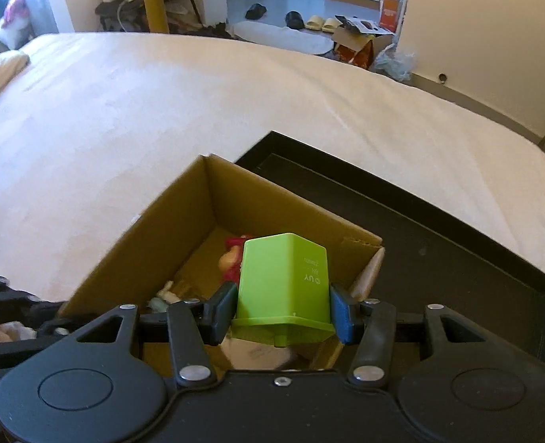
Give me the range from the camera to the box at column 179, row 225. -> 23.1 centimeters
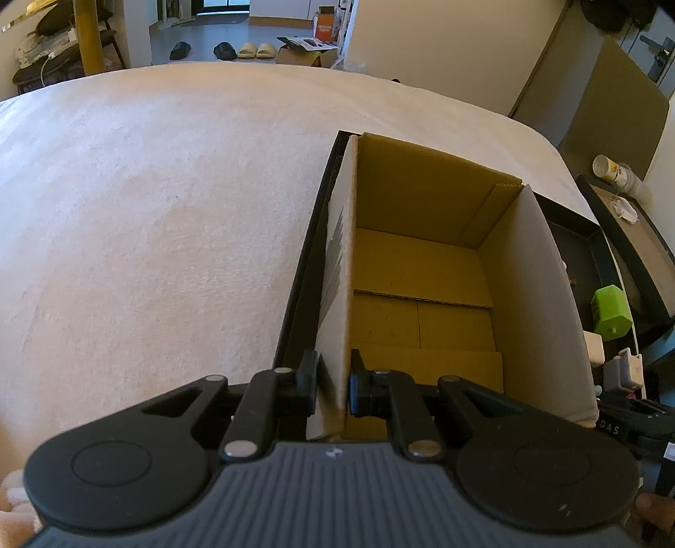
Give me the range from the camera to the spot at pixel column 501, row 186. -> 21.4 centimeters
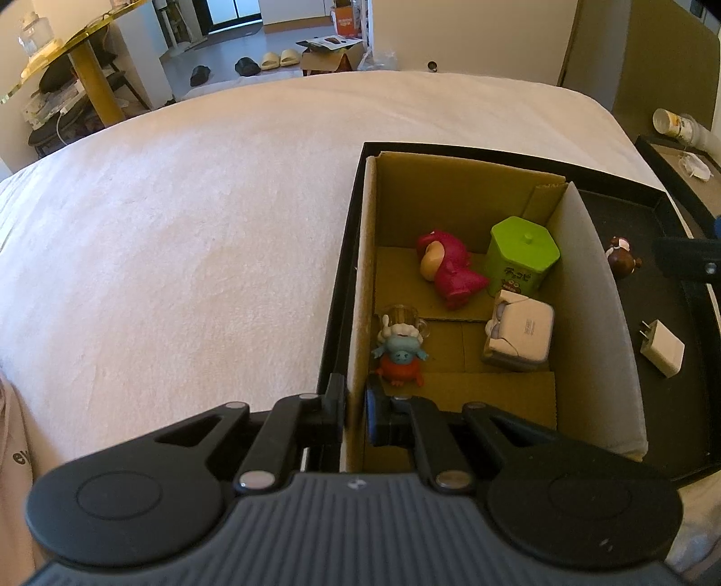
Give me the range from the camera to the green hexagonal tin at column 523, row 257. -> 21.2 centimeters
